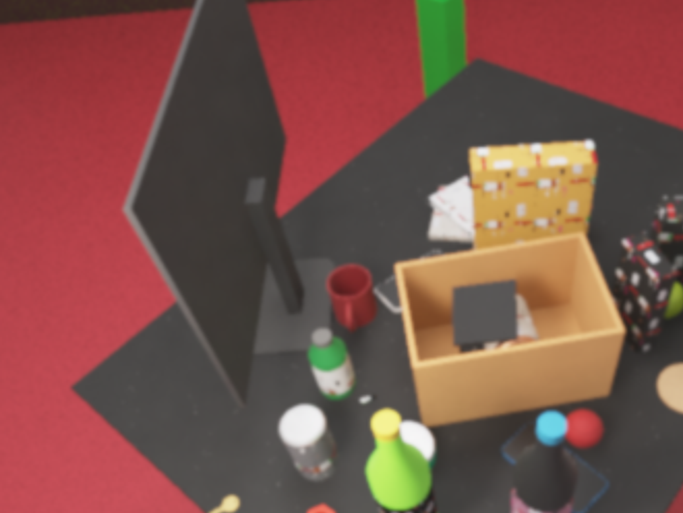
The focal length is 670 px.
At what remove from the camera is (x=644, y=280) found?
96.8 cm

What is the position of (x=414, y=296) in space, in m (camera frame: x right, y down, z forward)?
(0.123, 0.067, 1.112)

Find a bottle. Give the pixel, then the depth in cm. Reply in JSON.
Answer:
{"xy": [332, 365], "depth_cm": 104.3}

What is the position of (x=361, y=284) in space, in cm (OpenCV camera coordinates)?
(3.7, 5.2, 123.2)

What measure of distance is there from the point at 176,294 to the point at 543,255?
58.1 centimetres

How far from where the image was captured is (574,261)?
107.7cm

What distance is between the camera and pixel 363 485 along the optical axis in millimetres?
995

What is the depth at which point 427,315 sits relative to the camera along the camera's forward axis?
1.149m

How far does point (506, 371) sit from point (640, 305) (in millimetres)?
248

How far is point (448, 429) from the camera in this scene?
3.389 feet

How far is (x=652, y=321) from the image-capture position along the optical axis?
1.008m

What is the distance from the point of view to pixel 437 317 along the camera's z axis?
115.5 centimetres

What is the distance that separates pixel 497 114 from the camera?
5.126 ft

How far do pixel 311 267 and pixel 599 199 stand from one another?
0.586 meters
